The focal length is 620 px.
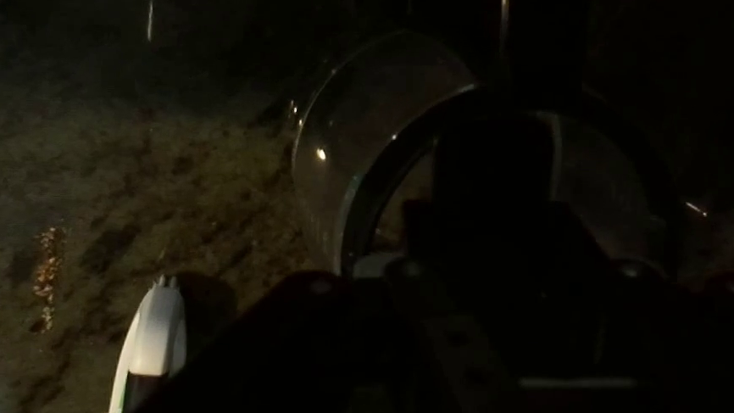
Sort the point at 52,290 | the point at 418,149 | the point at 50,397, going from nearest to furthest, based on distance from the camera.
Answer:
the point at 418,149, the point at 52,290, the point at 50,397

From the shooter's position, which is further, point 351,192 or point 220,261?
point 220,261

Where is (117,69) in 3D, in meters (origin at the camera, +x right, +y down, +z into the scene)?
(-0.133, -0.073, 0.329)

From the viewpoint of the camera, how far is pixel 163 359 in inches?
12.73

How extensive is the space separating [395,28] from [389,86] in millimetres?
77

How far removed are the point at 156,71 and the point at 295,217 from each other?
11.4 centimetres

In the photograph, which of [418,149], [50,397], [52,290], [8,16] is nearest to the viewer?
[418,149]

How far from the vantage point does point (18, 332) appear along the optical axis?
37.1 cm

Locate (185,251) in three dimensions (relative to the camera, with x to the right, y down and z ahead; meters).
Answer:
(-0.108, 0.027, 0.372)

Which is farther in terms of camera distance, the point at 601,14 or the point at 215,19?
the point at 601,14

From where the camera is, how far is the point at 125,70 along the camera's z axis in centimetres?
33.0

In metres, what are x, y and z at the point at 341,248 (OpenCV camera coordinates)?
(-0.009, 0.015, 0.228)

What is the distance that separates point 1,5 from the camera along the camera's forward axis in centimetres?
30.9

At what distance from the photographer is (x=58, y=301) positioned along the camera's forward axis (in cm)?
36.8

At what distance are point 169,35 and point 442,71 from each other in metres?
0.162

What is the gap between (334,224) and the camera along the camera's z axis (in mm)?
239

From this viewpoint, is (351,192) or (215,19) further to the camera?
(215,19)

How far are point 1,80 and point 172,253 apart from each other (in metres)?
0.129

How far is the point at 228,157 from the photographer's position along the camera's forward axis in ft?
1.169

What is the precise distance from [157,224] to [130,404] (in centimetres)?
9.9

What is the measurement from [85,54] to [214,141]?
79 mm

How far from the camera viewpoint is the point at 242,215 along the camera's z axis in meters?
0.370

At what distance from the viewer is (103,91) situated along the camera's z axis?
1.089ft
